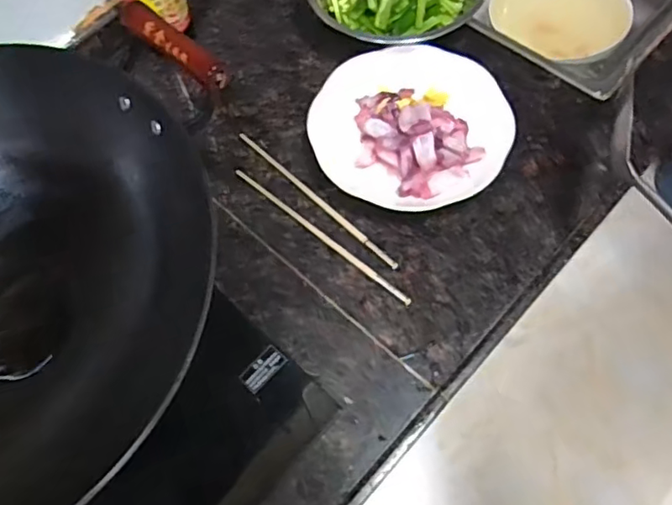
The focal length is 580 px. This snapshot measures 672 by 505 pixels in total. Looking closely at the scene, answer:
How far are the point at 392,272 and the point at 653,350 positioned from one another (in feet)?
3.463

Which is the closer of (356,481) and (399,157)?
(356,481)

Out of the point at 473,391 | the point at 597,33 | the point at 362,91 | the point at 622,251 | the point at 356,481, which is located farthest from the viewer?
the point at 622,251

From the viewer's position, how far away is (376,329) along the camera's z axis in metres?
0.567

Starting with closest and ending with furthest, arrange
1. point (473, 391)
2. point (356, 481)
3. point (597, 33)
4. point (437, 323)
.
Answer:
point (356, 481)
point (437, 323)
point (597, 33)
point (473, 391)

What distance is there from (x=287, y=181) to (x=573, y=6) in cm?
65.9

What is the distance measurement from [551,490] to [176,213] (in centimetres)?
106.4

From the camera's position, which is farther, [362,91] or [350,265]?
[362,91]

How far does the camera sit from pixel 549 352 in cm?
129.8

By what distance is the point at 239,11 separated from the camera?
2.459ft

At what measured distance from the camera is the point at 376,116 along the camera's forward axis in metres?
0.638

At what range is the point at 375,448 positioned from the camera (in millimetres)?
519

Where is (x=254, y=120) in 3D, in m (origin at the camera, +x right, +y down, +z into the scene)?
(-0.097, -0.155, 0.679)

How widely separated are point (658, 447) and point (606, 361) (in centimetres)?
19.6

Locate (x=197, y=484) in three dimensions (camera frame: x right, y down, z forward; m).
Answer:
(-0.121, 0.202, 0.506)

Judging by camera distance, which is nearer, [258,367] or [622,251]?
[258,367]

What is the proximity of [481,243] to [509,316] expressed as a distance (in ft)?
0.266

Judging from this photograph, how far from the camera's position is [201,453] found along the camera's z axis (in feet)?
1.687

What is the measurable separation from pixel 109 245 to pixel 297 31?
1.314ft

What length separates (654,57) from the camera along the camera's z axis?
0.693m

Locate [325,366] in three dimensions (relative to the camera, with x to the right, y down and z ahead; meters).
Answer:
(-0.010, 0.107, 0.550)

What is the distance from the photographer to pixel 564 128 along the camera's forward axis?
65.8 centimetres

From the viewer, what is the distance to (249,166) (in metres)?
0.646
